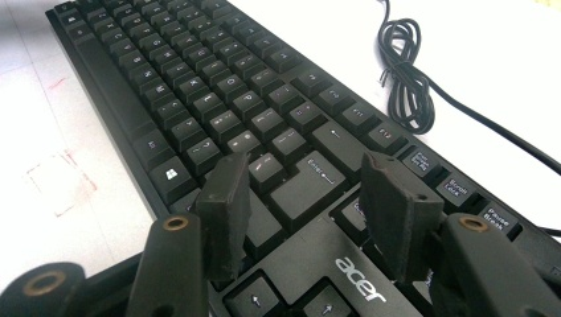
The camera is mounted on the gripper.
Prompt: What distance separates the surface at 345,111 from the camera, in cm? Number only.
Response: 15.6

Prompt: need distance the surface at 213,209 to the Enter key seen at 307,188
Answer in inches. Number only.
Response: 2.6

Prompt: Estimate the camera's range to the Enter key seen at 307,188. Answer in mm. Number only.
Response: 132

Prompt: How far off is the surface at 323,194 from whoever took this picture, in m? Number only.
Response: 0.130

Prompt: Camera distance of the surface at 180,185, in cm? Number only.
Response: 13.7

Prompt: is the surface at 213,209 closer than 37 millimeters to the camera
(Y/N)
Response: N

